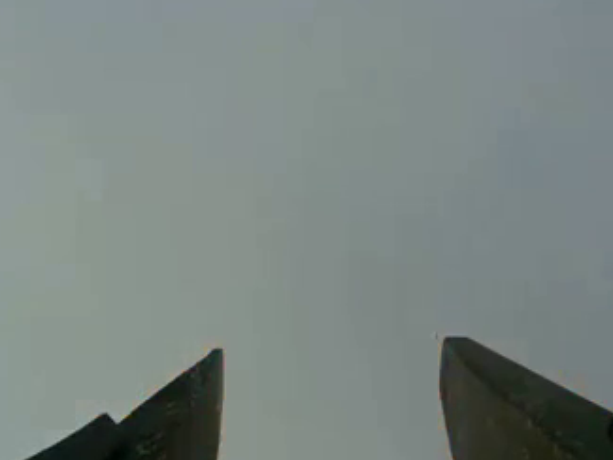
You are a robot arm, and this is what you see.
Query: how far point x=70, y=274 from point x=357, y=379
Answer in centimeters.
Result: 11.1 cm
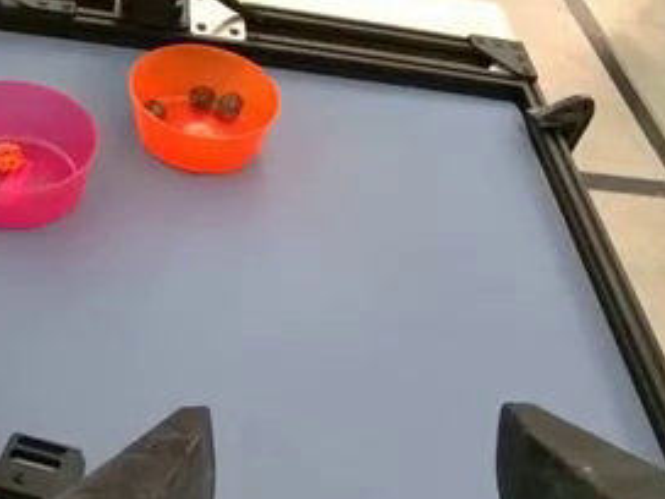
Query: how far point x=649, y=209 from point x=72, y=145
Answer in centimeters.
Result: 198.1 cm
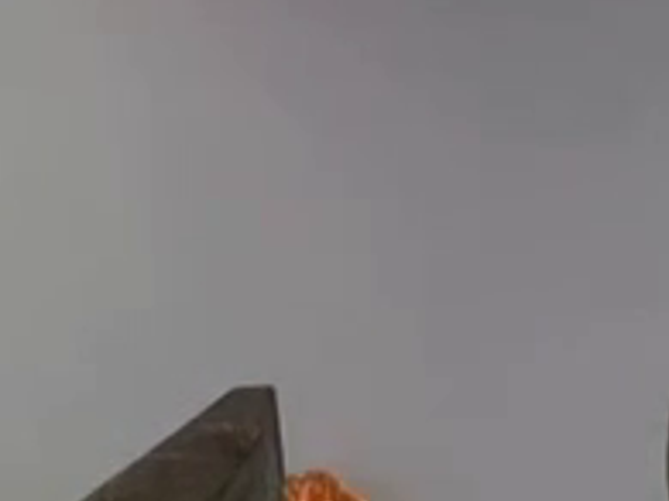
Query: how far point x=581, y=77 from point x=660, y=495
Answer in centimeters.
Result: 9.4 cm
